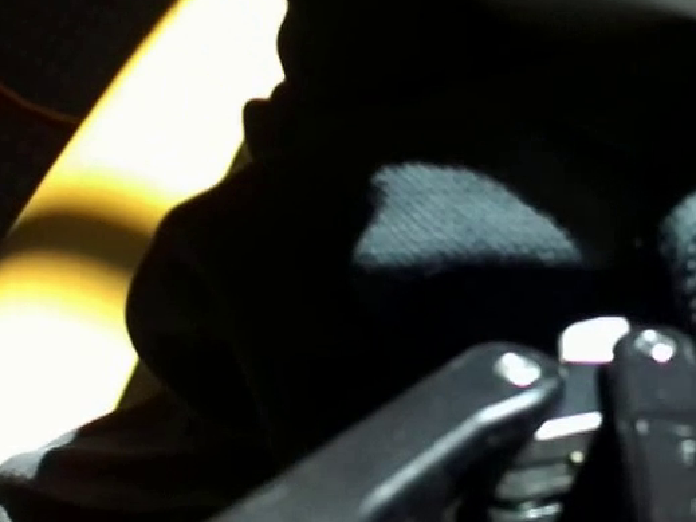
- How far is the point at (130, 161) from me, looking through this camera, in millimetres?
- ~461 mm.
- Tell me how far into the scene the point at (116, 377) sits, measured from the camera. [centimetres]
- ~42.3 cm.
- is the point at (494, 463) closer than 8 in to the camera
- Yes.
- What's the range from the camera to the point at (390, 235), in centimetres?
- ~16.5 cm.
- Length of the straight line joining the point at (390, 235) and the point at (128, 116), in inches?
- ~13.2 in.
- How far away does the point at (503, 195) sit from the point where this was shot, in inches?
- ~6.2 in.
